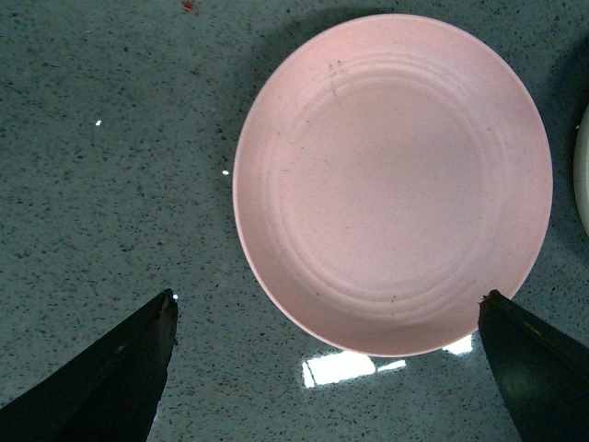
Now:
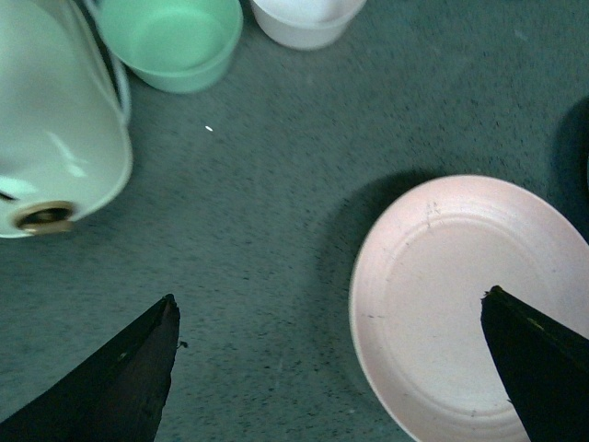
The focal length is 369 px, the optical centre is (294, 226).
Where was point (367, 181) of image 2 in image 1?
out of view
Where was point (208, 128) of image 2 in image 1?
out of view
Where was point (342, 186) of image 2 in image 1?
out of view
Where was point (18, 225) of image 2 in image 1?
out of view
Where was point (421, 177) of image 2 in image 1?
out of view
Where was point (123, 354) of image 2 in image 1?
on the gripper
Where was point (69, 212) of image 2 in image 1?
out of view
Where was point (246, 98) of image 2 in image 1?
out of view
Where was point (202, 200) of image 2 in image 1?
out of view
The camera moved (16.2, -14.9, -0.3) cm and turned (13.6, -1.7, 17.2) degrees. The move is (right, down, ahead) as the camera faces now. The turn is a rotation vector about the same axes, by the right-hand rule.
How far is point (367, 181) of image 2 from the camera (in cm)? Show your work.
Match in image 1: out of view, so can't triangulate
Depth by eye ~ 33.5 cm
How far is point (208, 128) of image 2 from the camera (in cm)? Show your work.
Match in image 1: out of view, so can't triangulate
Depth by eye ~ 33.4 cm
